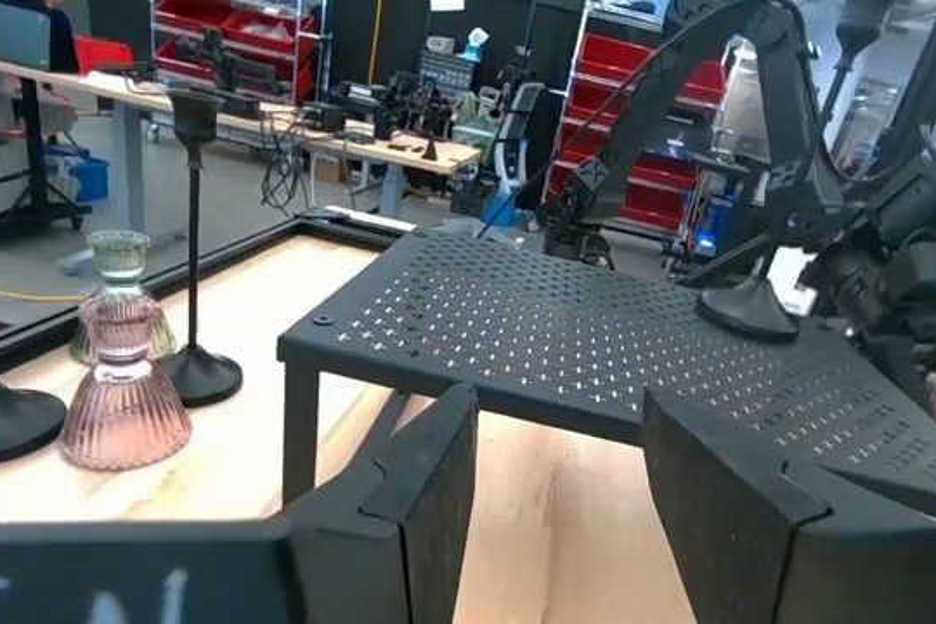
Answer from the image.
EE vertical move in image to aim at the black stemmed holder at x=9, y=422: down
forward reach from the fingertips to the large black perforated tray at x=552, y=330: 18.5 cm
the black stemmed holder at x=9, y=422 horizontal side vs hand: left
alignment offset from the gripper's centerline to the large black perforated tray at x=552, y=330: right 1.0 cm / down 5.4 cm
